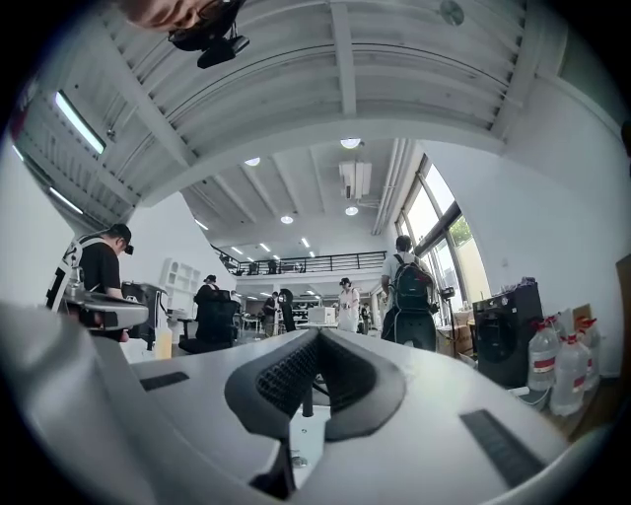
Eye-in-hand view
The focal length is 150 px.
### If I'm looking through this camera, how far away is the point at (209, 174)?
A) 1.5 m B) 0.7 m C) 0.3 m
A) 1.5 m

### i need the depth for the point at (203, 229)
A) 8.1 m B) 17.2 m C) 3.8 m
A) 8.1 m

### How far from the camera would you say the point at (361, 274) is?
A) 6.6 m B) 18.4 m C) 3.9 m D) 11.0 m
A) 6.6 m

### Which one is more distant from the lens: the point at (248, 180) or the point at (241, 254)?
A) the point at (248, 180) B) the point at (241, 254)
B) the point at (241, 254)

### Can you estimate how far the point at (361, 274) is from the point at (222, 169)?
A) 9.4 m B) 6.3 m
B) 6.3 m

